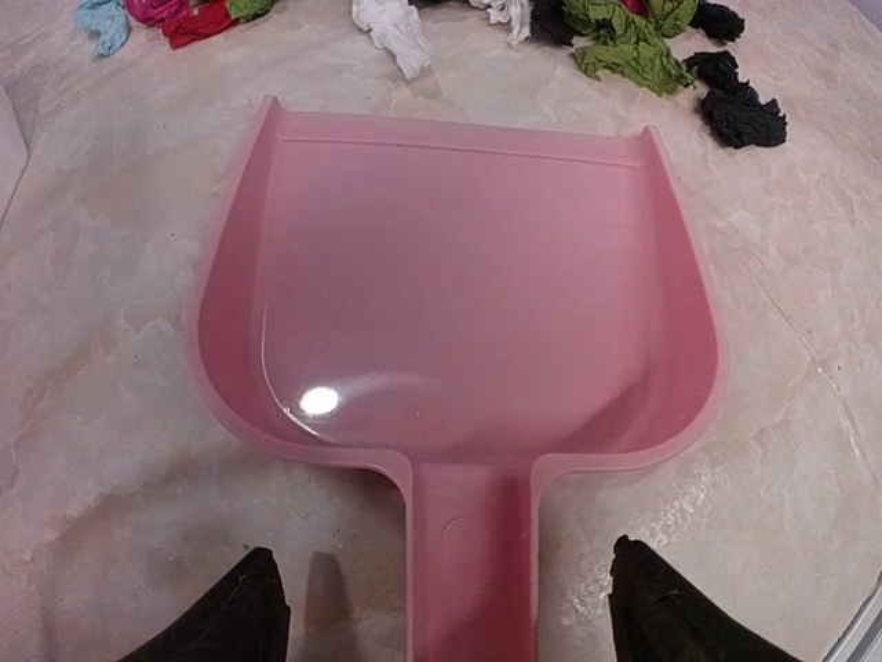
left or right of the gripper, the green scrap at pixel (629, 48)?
right
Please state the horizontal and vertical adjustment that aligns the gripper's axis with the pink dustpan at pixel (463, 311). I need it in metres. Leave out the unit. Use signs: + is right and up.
0.005, 0.030
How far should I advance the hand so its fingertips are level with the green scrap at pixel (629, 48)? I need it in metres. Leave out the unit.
0.154
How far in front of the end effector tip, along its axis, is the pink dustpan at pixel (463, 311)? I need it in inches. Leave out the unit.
2.7
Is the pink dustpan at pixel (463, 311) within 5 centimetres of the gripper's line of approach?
yes
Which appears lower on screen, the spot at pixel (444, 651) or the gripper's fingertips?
the spot at pixel (444, 651)
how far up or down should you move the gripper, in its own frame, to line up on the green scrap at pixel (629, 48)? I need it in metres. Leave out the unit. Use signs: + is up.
0.120
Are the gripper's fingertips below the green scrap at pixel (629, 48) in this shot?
yes
